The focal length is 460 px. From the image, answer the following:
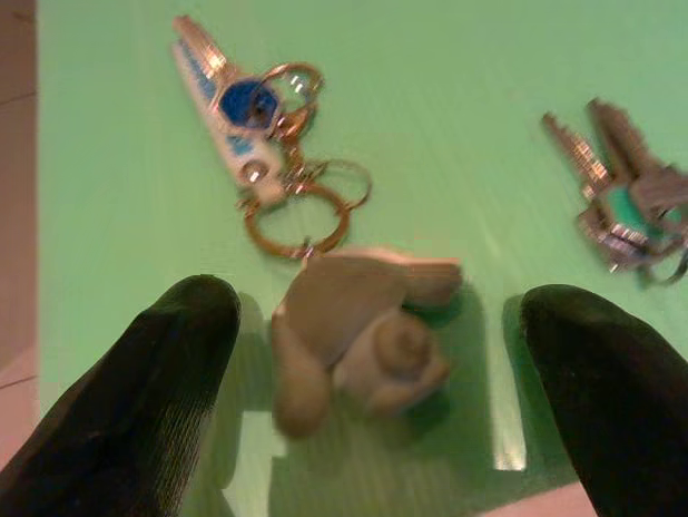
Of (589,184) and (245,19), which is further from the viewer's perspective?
(245,19)

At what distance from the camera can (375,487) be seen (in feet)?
0.319

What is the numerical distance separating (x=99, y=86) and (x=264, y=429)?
125mm

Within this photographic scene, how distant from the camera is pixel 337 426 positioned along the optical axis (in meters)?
0.102

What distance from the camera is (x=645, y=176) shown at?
0.113 m

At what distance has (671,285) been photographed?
0.344ft

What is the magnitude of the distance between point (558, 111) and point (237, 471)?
0.126m

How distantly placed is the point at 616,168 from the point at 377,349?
8.2 cm

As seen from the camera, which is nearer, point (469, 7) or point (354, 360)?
point (354, 360)

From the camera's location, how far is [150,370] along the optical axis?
0.213 ft

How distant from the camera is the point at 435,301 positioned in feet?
0.337

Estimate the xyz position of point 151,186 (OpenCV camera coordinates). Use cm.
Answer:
(-5.7, -2.1, 13.4)

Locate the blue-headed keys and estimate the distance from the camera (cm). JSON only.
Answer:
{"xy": [237, 107], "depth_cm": 13.2}

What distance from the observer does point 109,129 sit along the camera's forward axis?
14.3 centimetres

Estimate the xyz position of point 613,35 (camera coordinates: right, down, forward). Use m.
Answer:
(0.082, -0.068, 0.135)

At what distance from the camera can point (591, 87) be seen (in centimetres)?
12.9

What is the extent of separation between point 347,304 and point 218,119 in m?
0.074

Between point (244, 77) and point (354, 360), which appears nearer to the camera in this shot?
point (354, 360)
